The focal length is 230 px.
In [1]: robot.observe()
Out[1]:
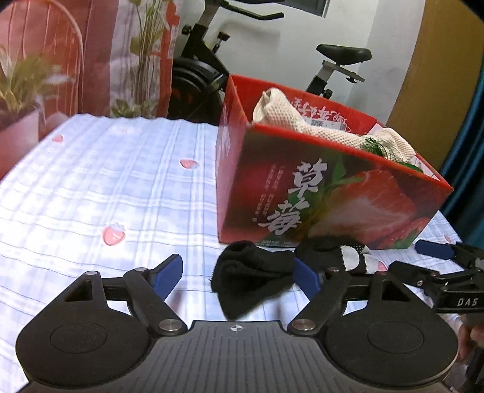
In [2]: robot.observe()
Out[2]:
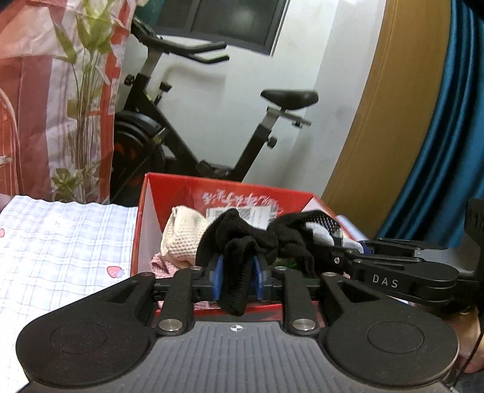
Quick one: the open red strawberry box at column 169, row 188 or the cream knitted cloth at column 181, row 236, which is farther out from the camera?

open red strawberry box

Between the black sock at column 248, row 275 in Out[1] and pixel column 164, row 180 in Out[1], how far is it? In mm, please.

176

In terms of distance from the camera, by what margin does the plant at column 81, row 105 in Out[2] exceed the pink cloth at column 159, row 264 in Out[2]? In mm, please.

308

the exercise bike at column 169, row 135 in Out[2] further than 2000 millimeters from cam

No.

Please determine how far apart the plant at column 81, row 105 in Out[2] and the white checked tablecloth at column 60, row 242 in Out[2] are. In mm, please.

473

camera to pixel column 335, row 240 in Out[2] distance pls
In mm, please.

188

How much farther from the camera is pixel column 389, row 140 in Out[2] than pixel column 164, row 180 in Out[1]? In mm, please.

325

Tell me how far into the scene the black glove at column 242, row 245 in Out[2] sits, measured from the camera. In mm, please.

131

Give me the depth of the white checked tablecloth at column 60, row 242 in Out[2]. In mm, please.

291

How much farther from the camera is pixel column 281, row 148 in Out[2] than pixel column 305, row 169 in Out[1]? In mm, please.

1072

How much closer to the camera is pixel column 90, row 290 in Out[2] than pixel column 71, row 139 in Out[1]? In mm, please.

64

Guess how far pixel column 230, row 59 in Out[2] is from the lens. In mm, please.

1001

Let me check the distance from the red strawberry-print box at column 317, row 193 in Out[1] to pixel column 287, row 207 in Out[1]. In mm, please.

30

